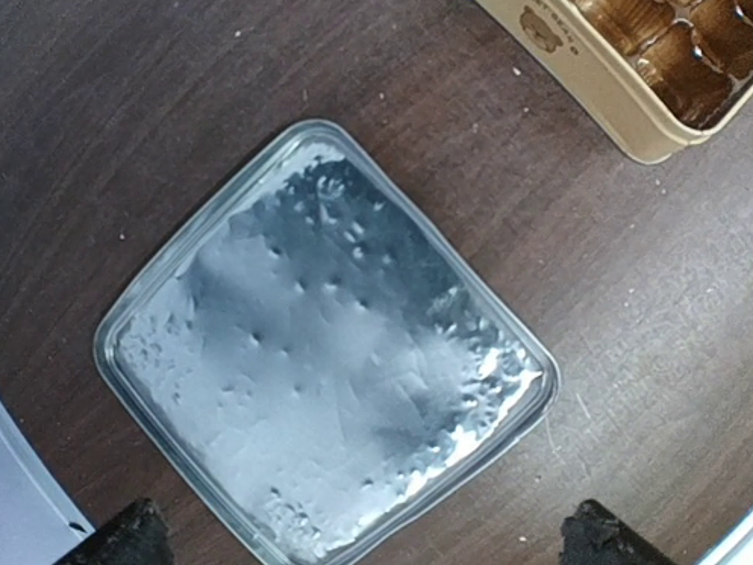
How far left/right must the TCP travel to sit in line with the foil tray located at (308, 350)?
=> Left: 2.9 cm.
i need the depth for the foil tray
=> ~25.0 cm.
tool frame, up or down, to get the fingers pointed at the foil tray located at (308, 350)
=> Down.
